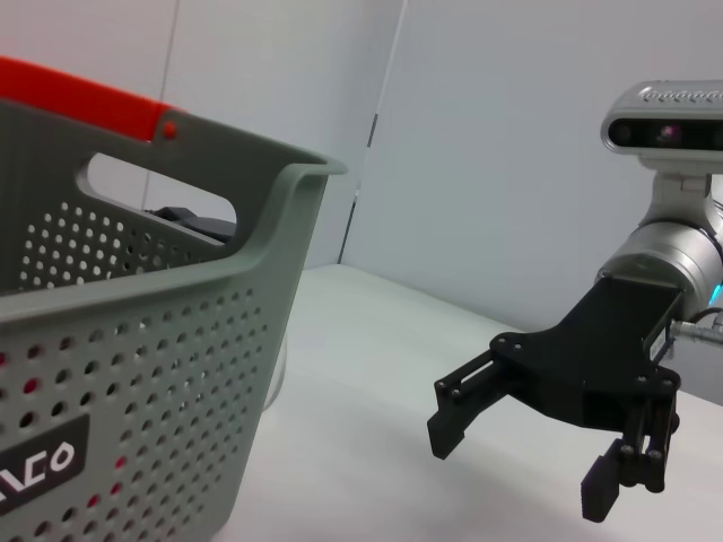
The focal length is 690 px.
Which has the larger distance to the camera, pixel 546,339 or pixel 75,335?
Pixel 546,339
From this vantage point, how far off is pixel 433,375, in cm?
About 62.1cm
Please verify whether the lens is less than 20cm from pixel 191,356. Yes or no?
No
From this vantage point, how far off is pixel 107,353, in cm?
About 20.8cm
How far off is pixel 142,76 from whoever took this picture, in cm?
About 53.2cm
